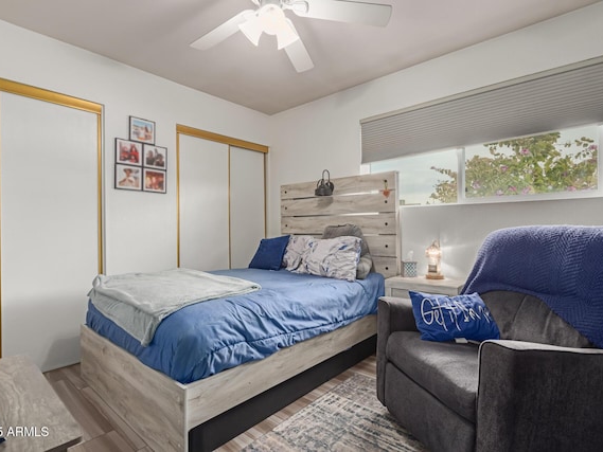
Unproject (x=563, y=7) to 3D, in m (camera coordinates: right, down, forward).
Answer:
(1.77, -1.48, 2.16)

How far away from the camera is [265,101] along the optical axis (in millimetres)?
3837

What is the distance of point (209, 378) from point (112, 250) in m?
1.92

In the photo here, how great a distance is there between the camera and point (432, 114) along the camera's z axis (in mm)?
2873

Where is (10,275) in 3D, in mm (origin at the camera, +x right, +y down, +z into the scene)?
(-2093, 358, 2434)

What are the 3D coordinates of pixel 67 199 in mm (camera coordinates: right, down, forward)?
(-1880, -213, 2704)

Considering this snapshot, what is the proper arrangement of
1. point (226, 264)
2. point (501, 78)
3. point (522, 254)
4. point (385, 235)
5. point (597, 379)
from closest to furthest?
point (597, 379)
point (522, 254)
point (501, 78)
point (385, 235)
point (226, 264)

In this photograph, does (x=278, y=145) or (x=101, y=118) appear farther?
(x=278, y=145)

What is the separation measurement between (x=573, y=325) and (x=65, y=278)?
3.34 m

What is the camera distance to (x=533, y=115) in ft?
7.72

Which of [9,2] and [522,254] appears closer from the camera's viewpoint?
[522,254]

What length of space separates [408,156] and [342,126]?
33.3 inches

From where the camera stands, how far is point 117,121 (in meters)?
2.97

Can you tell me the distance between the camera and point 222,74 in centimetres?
318

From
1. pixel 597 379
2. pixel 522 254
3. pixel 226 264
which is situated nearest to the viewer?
pixel 597 379

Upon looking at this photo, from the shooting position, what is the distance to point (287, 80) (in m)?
3.30

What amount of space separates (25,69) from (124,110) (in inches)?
27.2

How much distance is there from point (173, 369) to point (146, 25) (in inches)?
93.3

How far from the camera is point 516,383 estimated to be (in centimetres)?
112

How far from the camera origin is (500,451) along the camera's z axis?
44.4 inches

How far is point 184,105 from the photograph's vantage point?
3450mm

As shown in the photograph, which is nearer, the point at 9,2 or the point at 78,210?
the point at 9,2

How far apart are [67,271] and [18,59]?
1.61 metres
